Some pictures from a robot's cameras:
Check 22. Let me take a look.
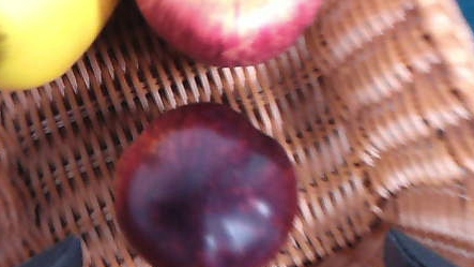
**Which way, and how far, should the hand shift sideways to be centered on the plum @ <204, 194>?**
Probably 1.0 centimetres left.

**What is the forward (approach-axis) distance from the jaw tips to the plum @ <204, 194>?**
Around 1.7 centimetres forward.

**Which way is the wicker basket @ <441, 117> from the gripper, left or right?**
Right!

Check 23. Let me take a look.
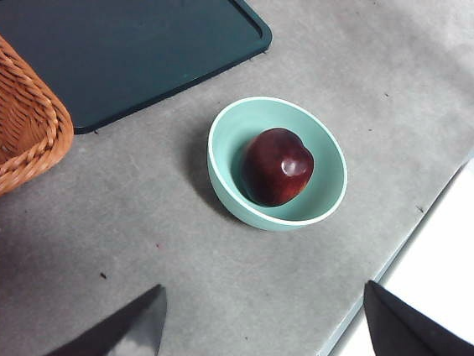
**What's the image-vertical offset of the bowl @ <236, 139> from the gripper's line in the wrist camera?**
Shift 0.2 centimetres up to line up.

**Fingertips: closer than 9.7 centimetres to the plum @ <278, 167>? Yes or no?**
no

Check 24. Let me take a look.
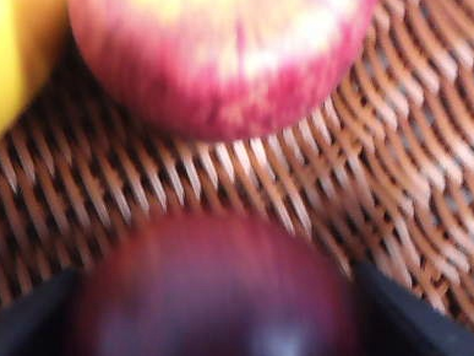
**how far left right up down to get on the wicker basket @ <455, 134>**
Jog 5.7 centimetres right and 2.6 centimetres up.

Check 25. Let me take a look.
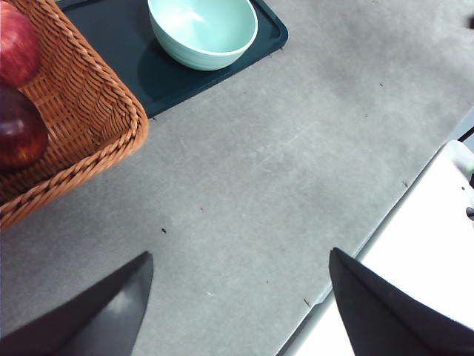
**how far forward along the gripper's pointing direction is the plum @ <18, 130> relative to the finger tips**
About 13.9 centimetres along the axis.

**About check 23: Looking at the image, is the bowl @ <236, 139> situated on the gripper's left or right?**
Should be left.

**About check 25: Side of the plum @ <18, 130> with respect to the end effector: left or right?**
Hmm, left.

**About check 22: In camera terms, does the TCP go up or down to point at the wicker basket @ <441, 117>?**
It has to go up to point at the wicker basket @ <441, 117>.

